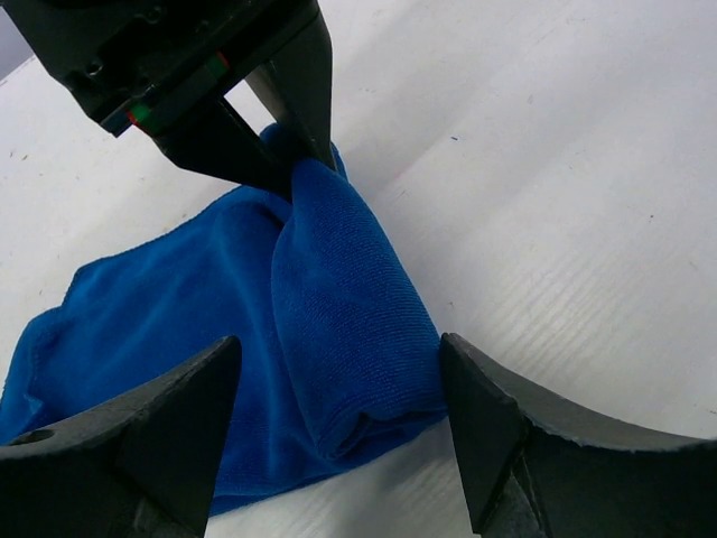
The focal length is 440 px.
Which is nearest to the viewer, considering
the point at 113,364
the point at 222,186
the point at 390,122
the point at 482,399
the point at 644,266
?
the point at 482,399

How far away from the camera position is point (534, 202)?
200 millimetres

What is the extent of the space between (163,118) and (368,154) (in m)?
0.146

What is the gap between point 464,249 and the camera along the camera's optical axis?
7.90 inches

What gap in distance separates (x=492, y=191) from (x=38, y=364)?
0.260m

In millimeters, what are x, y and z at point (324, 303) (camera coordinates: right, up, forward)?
(-14, -10, 144)

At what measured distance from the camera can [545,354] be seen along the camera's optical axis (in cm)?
16.7

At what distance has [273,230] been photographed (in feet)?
0.710

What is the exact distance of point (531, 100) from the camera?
0.230 meters

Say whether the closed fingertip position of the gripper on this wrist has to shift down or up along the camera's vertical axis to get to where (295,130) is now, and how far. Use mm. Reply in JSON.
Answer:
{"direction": "up", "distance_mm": 76}

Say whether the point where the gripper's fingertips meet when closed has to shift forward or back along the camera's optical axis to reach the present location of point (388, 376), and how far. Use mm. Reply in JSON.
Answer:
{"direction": "back", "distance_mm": 21}

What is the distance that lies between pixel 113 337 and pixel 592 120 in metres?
0.269

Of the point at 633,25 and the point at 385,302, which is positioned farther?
the point at 633,25

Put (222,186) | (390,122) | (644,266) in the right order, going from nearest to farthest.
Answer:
(644,266)
(390,122)
(222,186)

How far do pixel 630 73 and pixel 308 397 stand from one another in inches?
8.67

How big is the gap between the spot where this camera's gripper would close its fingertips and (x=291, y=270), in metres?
0.033

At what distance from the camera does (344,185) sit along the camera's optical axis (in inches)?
6.40

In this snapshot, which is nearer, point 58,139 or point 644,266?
point 644,266

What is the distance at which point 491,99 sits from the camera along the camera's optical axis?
24.0cm

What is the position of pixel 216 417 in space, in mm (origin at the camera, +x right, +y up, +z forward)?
(-42, -41, 122)

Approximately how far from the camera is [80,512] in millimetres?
63

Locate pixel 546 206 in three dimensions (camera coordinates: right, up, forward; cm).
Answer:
(8.2, 3.0, 19.7)

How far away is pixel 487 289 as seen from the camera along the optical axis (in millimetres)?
188

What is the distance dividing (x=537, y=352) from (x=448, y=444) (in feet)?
0.161

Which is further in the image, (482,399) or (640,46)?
(640,46)

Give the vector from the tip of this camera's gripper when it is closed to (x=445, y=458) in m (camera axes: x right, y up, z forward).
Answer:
(0.038, -0.045, 0.013)

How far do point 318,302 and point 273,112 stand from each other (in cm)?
7.6
